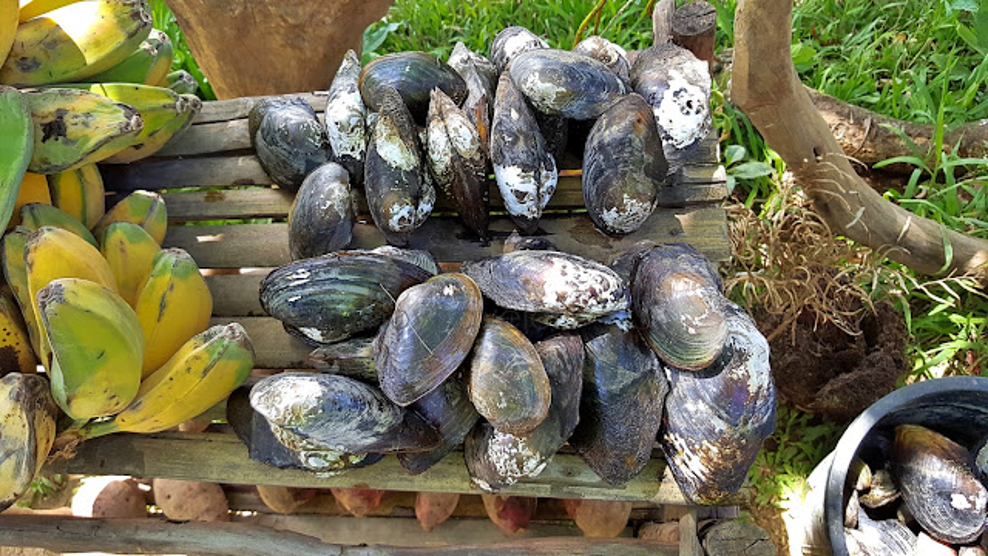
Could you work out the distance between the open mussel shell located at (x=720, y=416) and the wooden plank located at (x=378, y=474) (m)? 0.261 meters
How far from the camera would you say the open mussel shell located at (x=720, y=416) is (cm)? 69.1 centimeters
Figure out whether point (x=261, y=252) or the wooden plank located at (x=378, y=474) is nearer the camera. the wooden plank located at (x=378, y=474)
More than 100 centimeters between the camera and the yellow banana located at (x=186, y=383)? nope
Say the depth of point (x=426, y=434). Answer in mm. 699 millimeters
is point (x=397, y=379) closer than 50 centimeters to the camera nope
